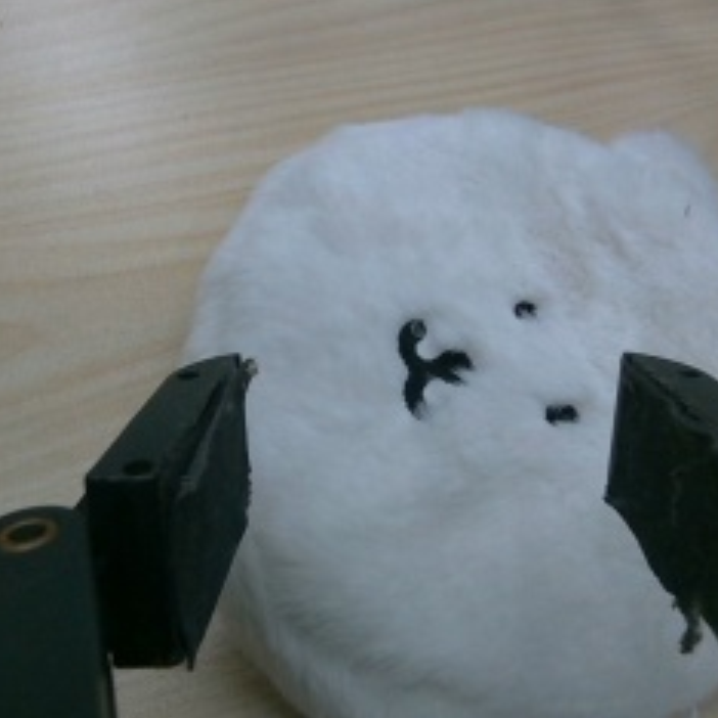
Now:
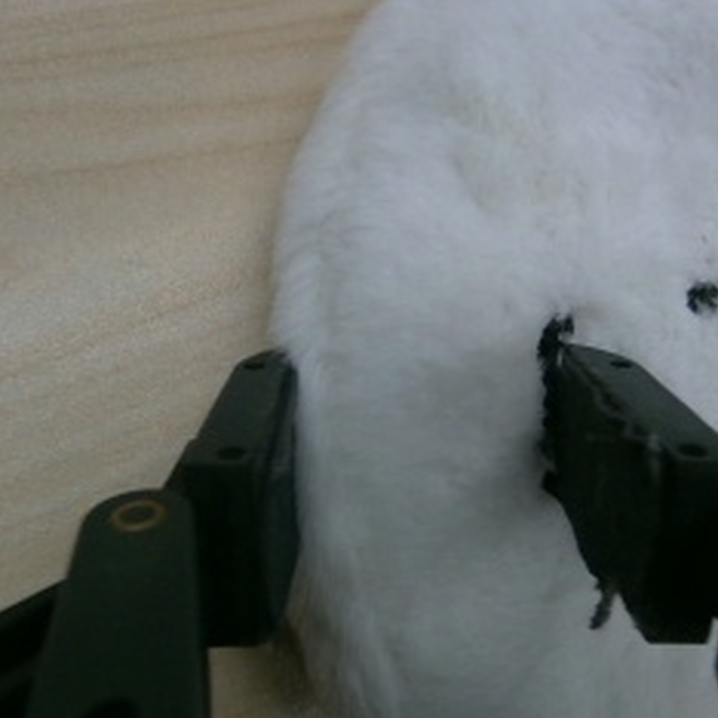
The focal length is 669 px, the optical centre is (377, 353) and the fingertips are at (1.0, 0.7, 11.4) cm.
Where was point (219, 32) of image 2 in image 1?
[186, 198]
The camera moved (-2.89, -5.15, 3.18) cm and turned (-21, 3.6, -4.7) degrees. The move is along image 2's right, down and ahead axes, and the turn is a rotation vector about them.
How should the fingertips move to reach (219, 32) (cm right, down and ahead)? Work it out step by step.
Same point in image 1: (186, 198)
Lens distortion: small
Corrected for the turn = (186, 198) rotated by (21, -3.6, 4.7) degrees = (127, -128)
Parallax in y = -128 - 32 = -160 px
Pixels from centre = -128 - 353 = -481 px
Depth = (focal length * move down - pixels from centre * move ahead) / parallax = (669 * (-5.15) - (-481) * 3.18) / (-160) = (-3445.35 - (-1529.58)) / (-160) = -1915.77 / (-160) = 12.0 cm
Right of the camera = (x - centre x) * depth / focal length = (219 - 377) * 12.0 / 669 = -2.8 cm
Down from the camera = (y - centre y) * depth / focal length = (32 - 353) * 12.0 / 669 = -5.8 cm
Offset = (right, down, depth) - fingertips = (-2.8, -5.8, 12.0) - (1.0, 0.7, 11.4) = (-3.8, -6.5, 0.6) cm
Between the fingers? no
